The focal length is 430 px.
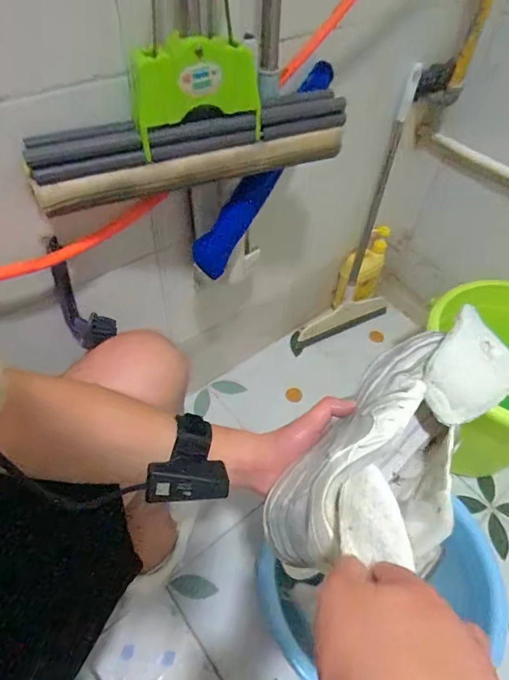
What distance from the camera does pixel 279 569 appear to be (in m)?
0.717

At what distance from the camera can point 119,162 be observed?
0.444 meters

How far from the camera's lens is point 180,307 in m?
0.757

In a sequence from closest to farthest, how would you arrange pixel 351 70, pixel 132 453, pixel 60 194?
pixel 132 453 → pixel 60 194 → pixel 351 70

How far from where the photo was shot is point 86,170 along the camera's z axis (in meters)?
0.433

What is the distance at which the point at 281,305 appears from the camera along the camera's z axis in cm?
90.6

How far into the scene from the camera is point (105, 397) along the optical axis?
1.320ft

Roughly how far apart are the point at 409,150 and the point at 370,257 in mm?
256

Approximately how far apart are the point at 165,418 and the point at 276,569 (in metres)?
0.446

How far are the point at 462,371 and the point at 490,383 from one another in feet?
0.122

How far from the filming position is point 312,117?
20.38 inches

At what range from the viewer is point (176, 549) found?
0.718 metres

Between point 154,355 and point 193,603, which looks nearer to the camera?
point 154,355

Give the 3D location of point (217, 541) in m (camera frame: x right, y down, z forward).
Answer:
(-0.067, 0.371, 0.792)

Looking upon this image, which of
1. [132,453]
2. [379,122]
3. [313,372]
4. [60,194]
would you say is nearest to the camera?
[132,453]

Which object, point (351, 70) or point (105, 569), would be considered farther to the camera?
point (351, 70)

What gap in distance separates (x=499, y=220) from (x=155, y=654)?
1.049 m

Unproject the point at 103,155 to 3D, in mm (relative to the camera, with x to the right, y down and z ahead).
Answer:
(-152, -186, 433)

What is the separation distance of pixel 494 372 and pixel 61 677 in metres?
0.517

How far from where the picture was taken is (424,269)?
1.120 metres

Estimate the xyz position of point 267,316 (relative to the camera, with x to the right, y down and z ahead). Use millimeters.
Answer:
(27, -50, 905)

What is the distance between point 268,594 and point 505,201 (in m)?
0.858
